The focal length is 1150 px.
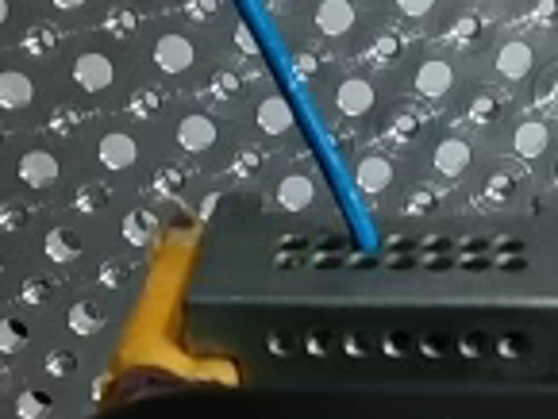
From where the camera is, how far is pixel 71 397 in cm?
30.9

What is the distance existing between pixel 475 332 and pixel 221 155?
0.176m

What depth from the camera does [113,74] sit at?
286mm

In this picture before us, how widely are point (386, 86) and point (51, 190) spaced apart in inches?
3.45

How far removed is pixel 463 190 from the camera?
0.938ft

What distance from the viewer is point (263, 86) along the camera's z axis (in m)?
0.283

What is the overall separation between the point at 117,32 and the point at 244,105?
3.5 cm

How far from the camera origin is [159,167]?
0.955 ft

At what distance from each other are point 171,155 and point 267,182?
0.081 ft

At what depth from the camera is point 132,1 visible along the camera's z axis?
0.281 meters

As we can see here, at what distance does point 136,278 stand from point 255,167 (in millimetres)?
42

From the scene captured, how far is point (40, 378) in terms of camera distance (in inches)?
12.13

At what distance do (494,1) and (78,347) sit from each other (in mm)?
138

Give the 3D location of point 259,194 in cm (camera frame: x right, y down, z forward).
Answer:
(-0.5, -0.4, 29.1)

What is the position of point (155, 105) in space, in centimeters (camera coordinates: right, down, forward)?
(-3.0, -2.6, 28.7)

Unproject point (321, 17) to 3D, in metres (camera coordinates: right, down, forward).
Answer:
(0.010, -0.046, 0.278)

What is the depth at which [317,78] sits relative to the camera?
0.282 m

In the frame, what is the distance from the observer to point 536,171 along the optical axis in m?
0.283
